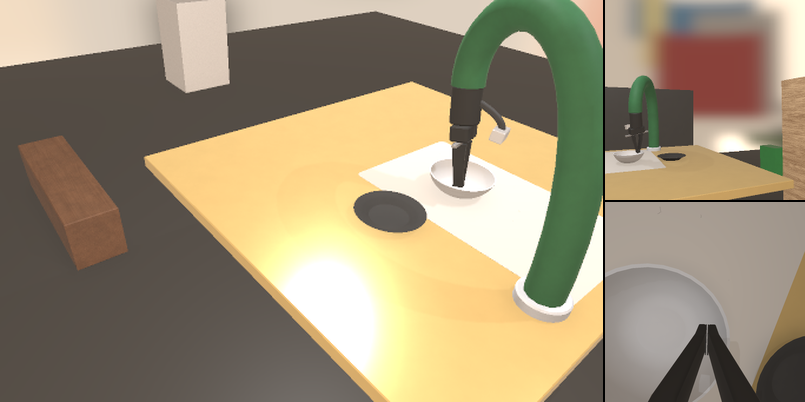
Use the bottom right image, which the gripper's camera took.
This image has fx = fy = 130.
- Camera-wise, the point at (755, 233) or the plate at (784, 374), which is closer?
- the point at (755, 233)
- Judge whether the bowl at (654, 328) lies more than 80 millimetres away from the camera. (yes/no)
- yes
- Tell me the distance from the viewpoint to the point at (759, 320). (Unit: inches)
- 6.8 inches
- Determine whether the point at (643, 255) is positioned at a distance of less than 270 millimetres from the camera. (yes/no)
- yes
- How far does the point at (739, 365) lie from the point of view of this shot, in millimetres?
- 176 millimetres
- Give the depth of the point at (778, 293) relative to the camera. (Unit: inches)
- 6.7 inches
